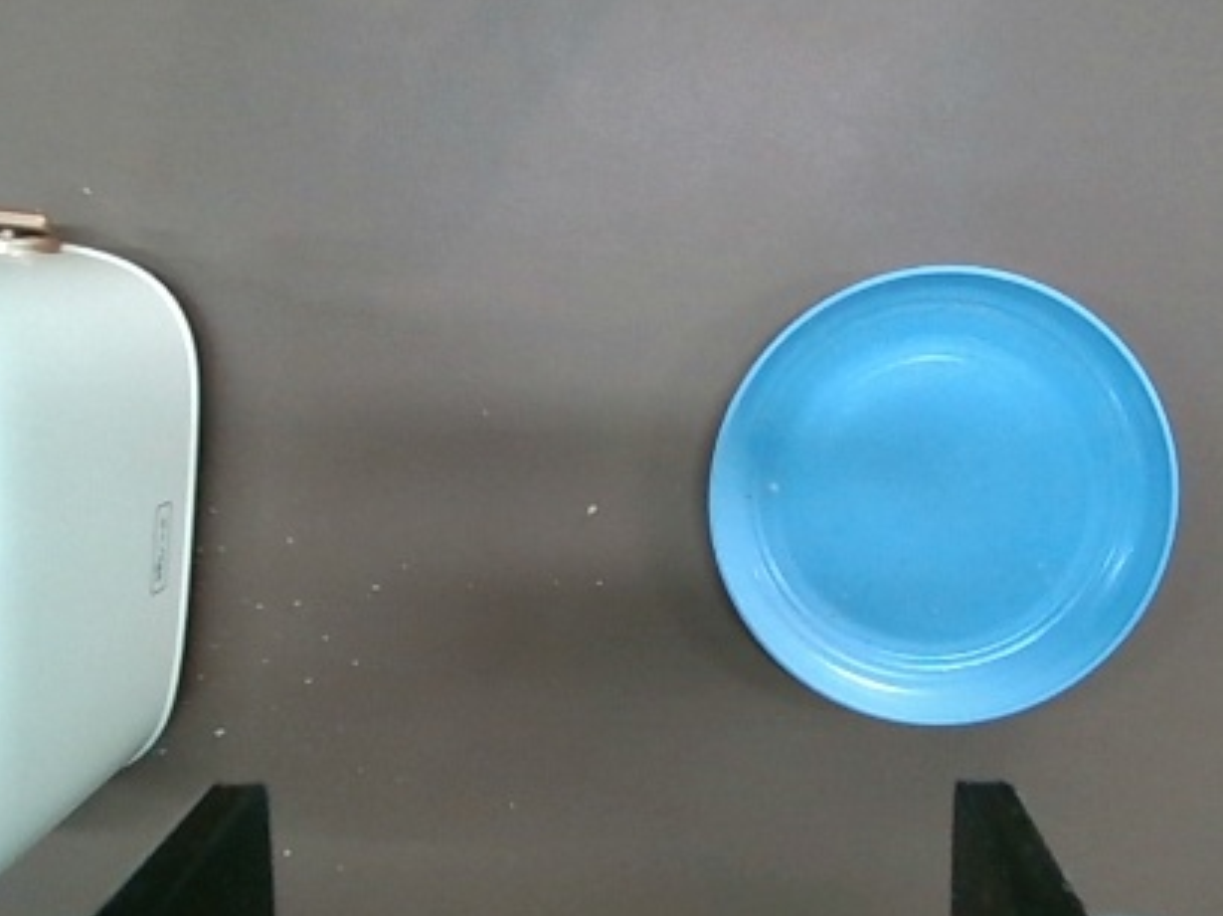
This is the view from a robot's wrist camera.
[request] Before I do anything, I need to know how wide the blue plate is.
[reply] 0.198 m
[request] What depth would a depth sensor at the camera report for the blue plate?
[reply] I'd estimate 0.509 m.
